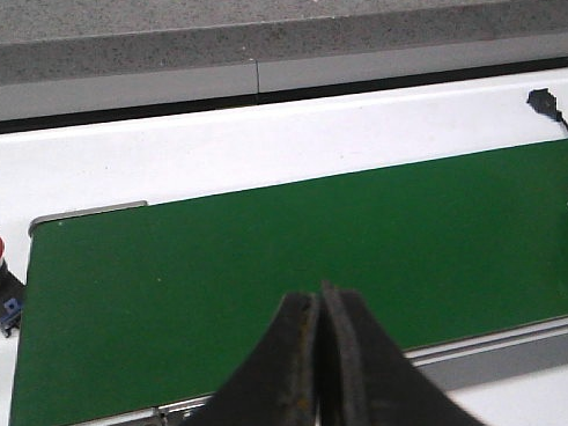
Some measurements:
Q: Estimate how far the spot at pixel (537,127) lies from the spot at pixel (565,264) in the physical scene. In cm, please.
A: It comes to 24.1 cm.
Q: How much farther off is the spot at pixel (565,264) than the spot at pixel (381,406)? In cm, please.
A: About 29.1 cm.
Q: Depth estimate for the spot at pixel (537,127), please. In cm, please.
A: Its depth is about 55.8 cm.
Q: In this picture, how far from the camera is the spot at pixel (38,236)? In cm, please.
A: I'd estimate 39.3 cm.
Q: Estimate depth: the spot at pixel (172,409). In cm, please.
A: Looks like 31.1 cm.
